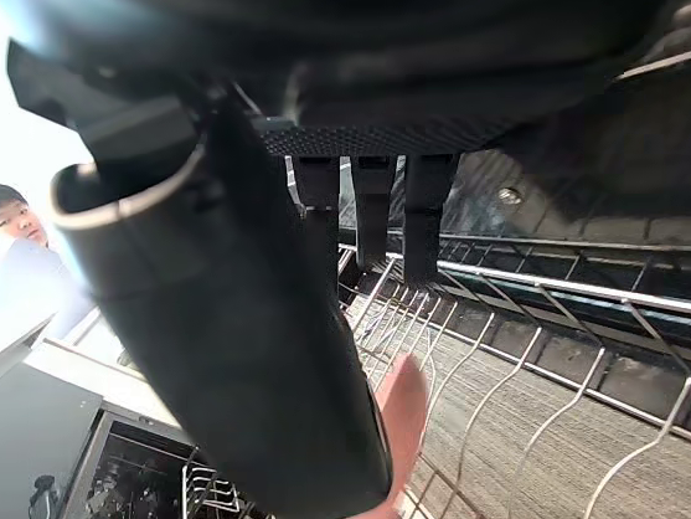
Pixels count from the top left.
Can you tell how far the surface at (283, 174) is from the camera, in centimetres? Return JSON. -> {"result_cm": 6.0}
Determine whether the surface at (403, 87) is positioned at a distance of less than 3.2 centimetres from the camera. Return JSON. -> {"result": false}
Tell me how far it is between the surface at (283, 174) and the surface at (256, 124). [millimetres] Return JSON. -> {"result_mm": 17}
